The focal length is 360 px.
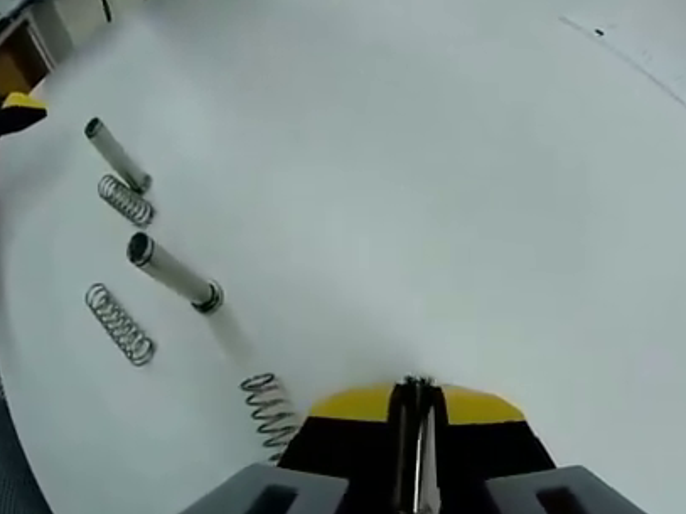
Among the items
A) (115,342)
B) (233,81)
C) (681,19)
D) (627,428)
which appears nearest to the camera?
(627,428)

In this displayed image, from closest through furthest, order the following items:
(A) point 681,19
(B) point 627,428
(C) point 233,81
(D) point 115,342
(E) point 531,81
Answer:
1. (B) point 627,428
2. (D) point 115,342
3. (E) point 531,81
4. (C) point 233,81
5. (A) point 681,19

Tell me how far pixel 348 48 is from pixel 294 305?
0.190 meters

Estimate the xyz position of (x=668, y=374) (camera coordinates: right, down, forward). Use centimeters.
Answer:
(15.9, 6.6, 11.7)

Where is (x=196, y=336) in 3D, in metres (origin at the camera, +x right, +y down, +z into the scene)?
(-0.072, 0.038, 0.160)

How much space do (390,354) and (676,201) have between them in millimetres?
206

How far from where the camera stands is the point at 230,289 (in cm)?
16.7

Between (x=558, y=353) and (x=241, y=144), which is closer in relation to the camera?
(x=558, y=353)

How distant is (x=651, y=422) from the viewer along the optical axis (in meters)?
0.111

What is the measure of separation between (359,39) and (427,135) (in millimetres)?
112

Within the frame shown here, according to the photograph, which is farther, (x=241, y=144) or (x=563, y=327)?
(x=241, y=144)

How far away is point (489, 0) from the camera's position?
25.2 cm

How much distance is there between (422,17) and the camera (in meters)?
0.243

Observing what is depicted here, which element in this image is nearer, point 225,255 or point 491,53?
point 225,255

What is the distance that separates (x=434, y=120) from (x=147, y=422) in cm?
22.8

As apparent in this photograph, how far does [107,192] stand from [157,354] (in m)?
0.117

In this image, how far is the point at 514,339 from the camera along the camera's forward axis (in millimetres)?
141

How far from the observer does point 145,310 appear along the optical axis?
0.552 feet

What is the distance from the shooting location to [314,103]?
0.209m

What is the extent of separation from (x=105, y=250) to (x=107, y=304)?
37 millimetres

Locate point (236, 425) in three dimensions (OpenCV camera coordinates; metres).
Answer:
(-0.050, 0.074, 0.142)

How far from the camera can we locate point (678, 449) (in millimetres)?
100

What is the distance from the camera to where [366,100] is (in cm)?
20.6
